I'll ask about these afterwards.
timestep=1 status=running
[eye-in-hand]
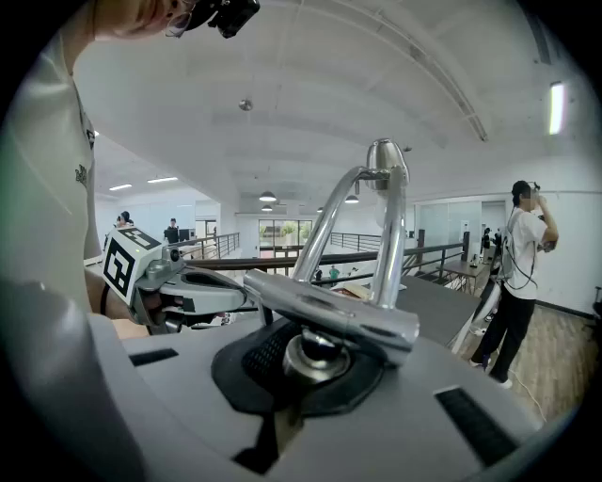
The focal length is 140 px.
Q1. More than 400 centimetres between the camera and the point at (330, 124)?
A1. no

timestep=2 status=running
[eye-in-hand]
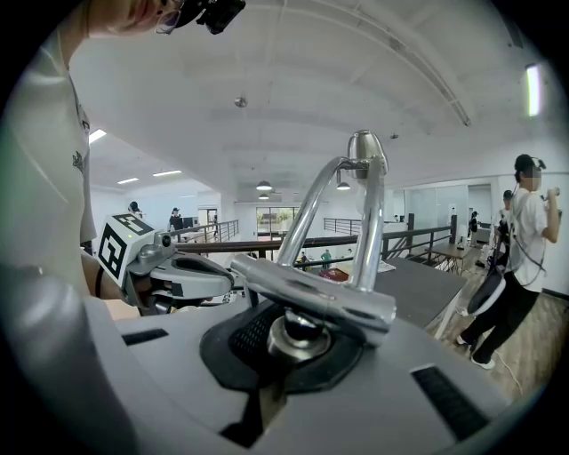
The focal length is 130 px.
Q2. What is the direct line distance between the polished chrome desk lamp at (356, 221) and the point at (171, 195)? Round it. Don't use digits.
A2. eight hundred forty-seven centimetres

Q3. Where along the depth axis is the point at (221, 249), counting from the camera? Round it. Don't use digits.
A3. one hundred thirteen centimetres

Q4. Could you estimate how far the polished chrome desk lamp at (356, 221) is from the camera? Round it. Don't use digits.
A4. six hundred fifteen centimetres

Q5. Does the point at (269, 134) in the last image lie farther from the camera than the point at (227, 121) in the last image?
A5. yes

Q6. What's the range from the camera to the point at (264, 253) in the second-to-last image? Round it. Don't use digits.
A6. seven hundred forty centimetres

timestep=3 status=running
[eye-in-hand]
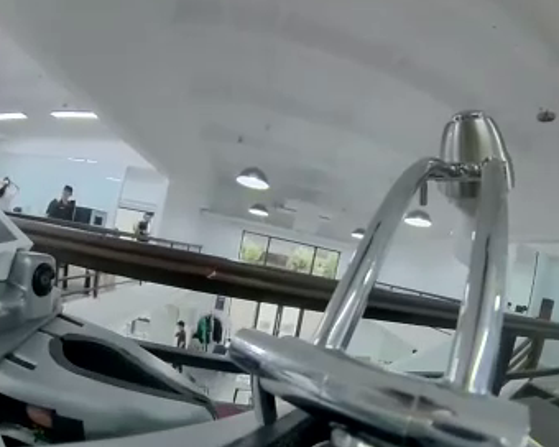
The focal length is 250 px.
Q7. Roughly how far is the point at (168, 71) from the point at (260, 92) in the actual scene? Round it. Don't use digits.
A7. one hundred thirty-eight centimetres

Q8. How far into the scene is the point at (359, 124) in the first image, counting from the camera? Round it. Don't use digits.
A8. two hundred fifty-nine centimetres

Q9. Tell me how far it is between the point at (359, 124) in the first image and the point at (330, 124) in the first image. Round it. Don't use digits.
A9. sixty-seven centimetres

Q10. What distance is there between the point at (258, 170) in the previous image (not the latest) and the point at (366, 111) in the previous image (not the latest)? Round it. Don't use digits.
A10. four hundred sixty-one centimetres

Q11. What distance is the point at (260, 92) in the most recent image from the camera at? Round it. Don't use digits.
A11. three hundred ninety centimetres

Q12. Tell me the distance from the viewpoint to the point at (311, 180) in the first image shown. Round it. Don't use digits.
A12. five hundred ninety-nine centimetres

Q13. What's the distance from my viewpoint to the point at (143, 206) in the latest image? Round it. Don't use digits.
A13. five hundred sixty-eight centimetres

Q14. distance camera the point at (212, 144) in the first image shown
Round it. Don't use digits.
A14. two hundred eighty-four centimetres

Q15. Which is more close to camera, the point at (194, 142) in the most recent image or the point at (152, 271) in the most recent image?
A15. the point at (152, 271) in the most recent image

